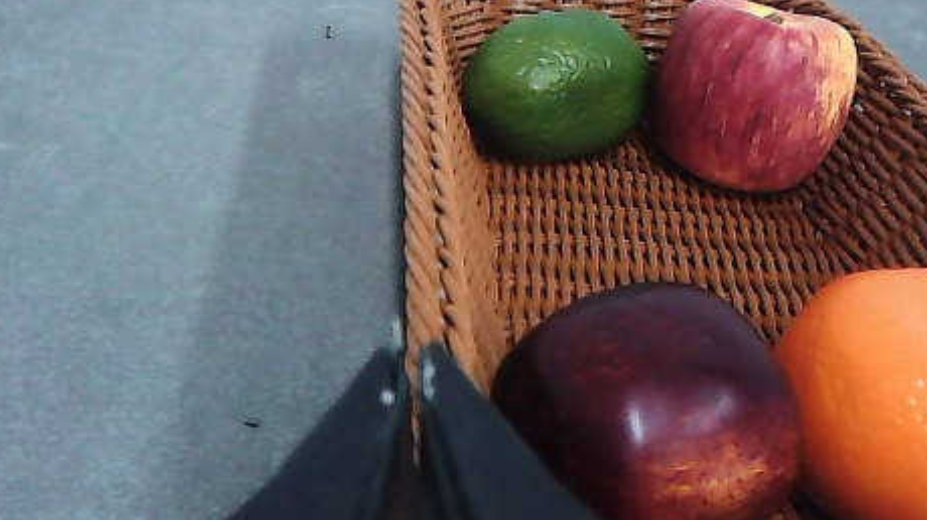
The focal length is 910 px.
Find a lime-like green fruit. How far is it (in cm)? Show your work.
Position in the image: (557, 83)
Edge pixels: (464, 85), (645, 85)
Size in the image = 645 - 464 = 181 px
Real size: about 7.1 cm
Distance = focal length * real size / size in the image = 910 * 7.1 / 181 = 35.7 cm
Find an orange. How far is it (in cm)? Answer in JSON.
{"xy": [917, 410], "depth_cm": 20.3}
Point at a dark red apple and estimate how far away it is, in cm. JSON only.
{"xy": [653, 408], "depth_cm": 19.0}
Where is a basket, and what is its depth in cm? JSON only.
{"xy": [635, 214], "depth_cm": 34.4}
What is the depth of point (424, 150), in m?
0.266
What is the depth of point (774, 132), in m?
0.328
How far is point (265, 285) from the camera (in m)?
0.303
